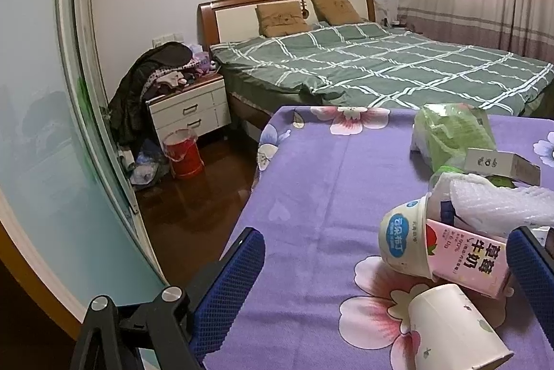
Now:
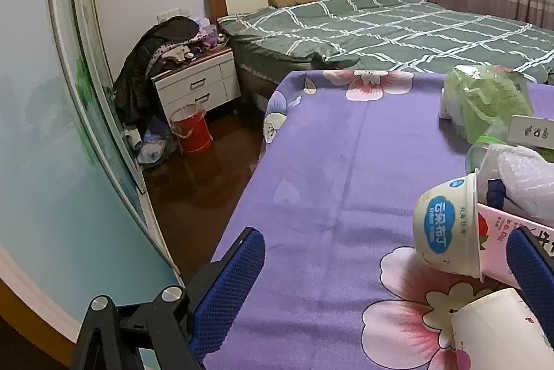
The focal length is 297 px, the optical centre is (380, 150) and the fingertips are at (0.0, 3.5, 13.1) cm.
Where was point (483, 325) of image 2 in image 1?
[430, 310]
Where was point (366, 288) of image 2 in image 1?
[343, 287]
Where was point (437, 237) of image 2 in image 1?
[396, 245]
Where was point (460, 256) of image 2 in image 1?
[414, 260]
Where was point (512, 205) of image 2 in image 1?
[459, 221]
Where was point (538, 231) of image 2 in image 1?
[475, 240]
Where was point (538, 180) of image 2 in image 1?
[477, 201]
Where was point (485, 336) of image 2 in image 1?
[432, 319]
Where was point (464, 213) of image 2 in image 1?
[415, 226]
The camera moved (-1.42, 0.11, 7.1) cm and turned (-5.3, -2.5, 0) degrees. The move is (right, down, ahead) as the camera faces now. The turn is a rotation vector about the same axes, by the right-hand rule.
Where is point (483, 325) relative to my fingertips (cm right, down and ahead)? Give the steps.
In image 1: (430, 310)
Lens distortion: too large to triangulate
Depth ≈ 15.5 cm
Right of the camera ≈ 6.5 cm
Down from the camera ≈ 11.0 cm
Offset = (right, down, depth) − fingertips = (6.5, 11.0, 15.5) − (0.0, 3.5, 13.1) = (6.5, 7.5, 2.4) cm
Is that point where the fingertips would close? no
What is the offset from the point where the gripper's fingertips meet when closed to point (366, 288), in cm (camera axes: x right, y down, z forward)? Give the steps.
In image 1: (343, 287)
Lens distortion: too large to triangulate
Depth ≈ 23.1 cm
Right of the camera ≈ -1.2 cm
Down from the camera ≈ 11.7 cm
Offset = (right, down, depth) − fingertips = (-1.2, 11.7, 23.1) − (0.0, 3.5, 13.1) = (-1.2, 8.2, 10.0) cm
Is that point where the fingertips would close? no
